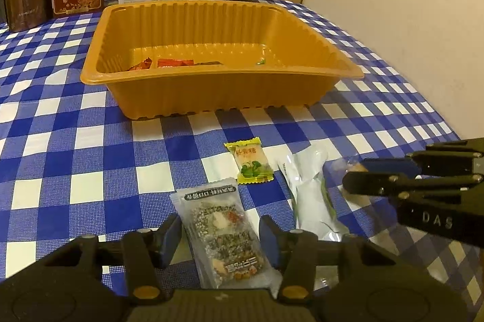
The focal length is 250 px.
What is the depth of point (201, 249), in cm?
14.3
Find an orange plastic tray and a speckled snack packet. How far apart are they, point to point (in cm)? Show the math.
Orange plastic tray: pixel (236, 34), depth ≈ 36.1 cm
Speckled snack packet: pixel (230, 260), depth ≈ 13.9 cm
Offset in the image plane ≈ 25.2 cm
Depth offset = 36.1 - 13.9 = 22.2 cm
Straight-line distance = √(offset in the image plane² + depth offset²) = √(25.2² + 22.2²) = 33.6 cm
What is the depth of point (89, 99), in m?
0.243
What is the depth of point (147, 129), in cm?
22.8
